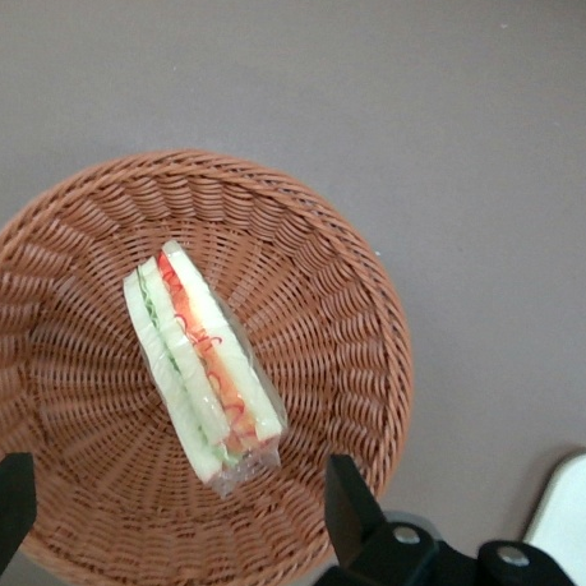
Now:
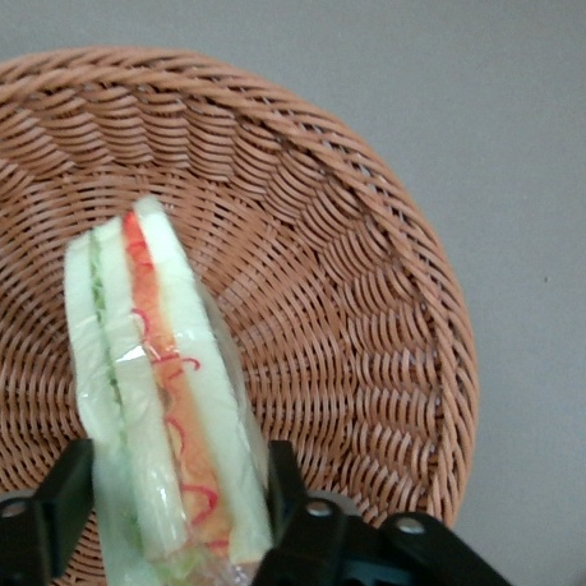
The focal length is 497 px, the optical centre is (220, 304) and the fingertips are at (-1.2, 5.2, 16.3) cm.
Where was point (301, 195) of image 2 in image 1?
[272, 223]
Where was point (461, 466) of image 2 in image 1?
[406, 386]
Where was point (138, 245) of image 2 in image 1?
[170, 274]
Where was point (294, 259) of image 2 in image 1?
[276, 265]
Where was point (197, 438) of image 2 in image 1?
[226, 379]
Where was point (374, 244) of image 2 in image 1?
[324, 247]
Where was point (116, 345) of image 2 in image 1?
[170, 338]
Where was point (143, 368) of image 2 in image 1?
[188, 348]
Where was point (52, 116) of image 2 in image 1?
[105, 201]
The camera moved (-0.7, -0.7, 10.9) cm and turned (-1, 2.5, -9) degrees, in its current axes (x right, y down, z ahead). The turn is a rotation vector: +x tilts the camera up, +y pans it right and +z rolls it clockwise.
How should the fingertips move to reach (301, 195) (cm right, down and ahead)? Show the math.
In image 1: (272, 223)
Lens distortion: small
With the camera's turn undone = (272, 223) rotated by (1, -2.5, 9) degrees = (263, 222)
Disparity in x = 263 − 301 = -38 px
Pixels from centre = 263 − 220 = 43 px
Depth = (focal length × move right − pixels from centre × move ahead) ÷ disparity = (497 × (-0.7) − 43 × 10.9) ÷ (-38) = (-347.9 − 468.7) ÷ (-38) = -816.6 ÷ (-38) = 21.5 cm
Right of the camera = (x − centre x) × depth ÷ focal length = (301 − 220) × 21.5 ÷ 497 = 3.5 cm
Down from the camera = (y − centre y) × depth ÷ focal length = (195 − 304) × 21.5 ÷ 497 = -4.7 cm
From the fingertips = (right, down, depth) − fingertips = (3.5, -4.7, 21.5) − (-1.2, 5.2, 16.3) = (4.7, -9.9, 5.2) cm
Is that point where the fingertips would close? no
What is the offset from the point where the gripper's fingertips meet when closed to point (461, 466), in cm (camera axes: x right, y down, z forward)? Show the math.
In image 1: (406, 386)
Lens distortion: small
With the camera's turn undone = (406, 386) rotated by (1, -2.5, 9) degrees = (367, 402)
Disparity in x = 367 − 461 = -94 px
Pixels from centre = 367 − 220 = 147 px
Depth = (focal length × move right − pixels from centre × move ahead) ÷ disparity = (497 × (-0.7) − 147 × 10.9) ÷ (-94) = (-347.9 − 1602.3) ÷ (-94) = -1950.2 ÷ (-94) = 20.7 cm
Right of the camera = (x − centre x) × depth ÷ focal length = (461 − 220) × 20.7 ÷ 497 = 10.0 cm
Down from the camera = (y − centre y) × depth ÷ focal length = (466 − 304) × 20.7 ÷ 497 = 6.7 cm
From the fingertips = (right, down, depth) − fingertips = (10.0, 6.7, 20.7) − (-1.2, 5.2, 16.3) = (11.2, 1.5, 4.4) cm
Is that point where the fingertips would close? no
